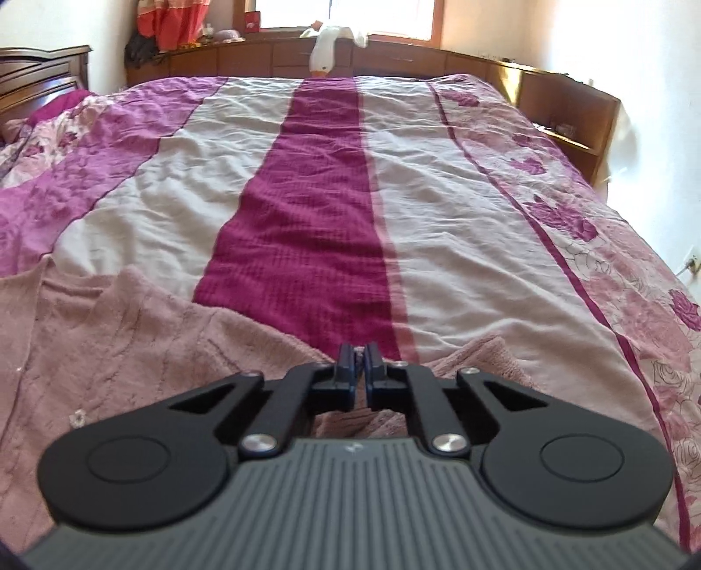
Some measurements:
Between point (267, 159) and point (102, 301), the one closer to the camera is point (102, 301).
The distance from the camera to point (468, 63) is 172.4 cm.
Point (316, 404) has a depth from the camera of 9.1 cm.
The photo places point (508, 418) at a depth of 6.1 cm.
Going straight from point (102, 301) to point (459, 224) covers 39.2 cm.
